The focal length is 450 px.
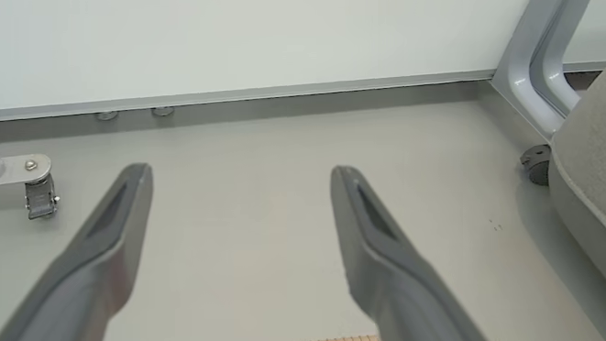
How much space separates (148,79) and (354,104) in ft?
1.19

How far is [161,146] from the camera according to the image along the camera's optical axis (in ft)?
2.19

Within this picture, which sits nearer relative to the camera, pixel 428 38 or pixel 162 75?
pixel 162 75

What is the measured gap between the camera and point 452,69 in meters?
0.76

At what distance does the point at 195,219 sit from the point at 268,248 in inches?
4.10

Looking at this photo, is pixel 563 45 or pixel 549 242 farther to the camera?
pixel 563 45

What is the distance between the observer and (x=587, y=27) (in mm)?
787

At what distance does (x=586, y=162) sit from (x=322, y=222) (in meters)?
0.30

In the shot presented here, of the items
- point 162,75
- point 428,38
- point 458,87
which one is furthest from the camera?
point 458,87

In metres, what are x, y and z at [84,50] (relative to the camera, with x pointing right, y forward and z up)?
(-0.280, 0.540, 0.156)

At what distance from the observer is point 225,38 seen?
0.59m

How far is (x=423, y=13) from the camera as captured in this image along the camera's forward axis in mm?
660

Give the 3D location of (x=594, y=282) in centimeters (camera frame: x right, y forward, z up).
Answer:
(35.9, 61.5, -13.9)

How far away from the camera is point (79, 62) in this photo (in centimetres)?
54.9

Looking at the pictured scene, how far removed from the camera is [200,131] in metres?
0.70

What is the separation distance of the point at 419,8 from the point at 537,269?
37.7cm

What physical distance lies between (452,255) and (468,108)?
0.32m

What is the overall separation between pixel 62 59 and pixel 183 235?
0.28m

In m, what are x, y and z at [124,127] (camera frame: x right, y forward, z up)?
(-0.284, 0.684, 0.068)

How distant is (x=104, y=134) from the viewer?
669 mm

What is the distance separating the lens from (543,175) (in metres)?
0.71

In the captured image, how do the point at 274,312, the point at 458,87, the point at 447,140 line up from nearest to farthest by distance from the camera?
the point at 274,312, the point at 447,140, the point at 458,87

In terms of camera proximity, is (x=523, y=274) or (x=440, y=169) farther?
(x=440, y=169)
